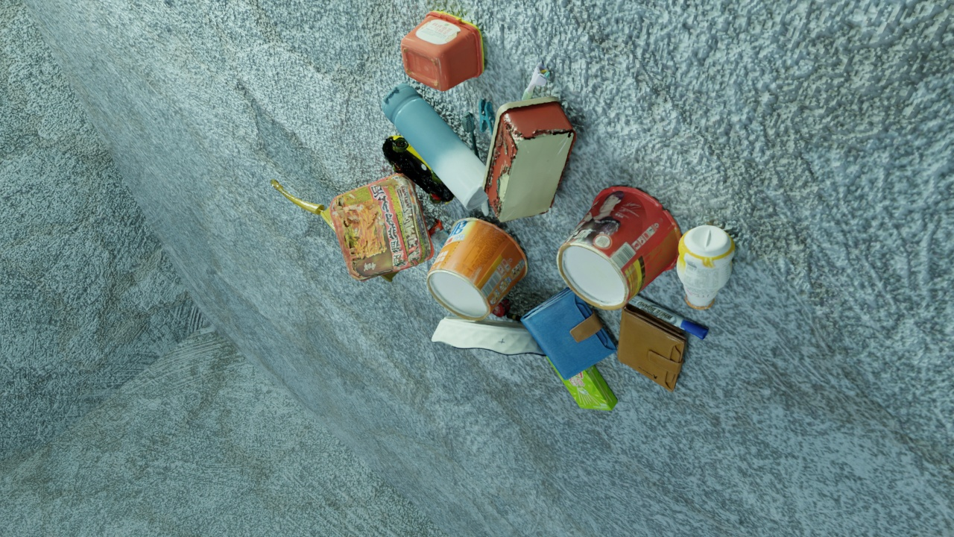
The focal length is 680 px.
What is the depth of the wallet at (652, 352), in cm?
102.6
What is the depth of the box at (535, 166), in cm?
88.8
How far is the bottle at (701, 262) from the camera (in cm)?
82.5
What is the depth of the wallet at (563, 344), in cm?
109.9
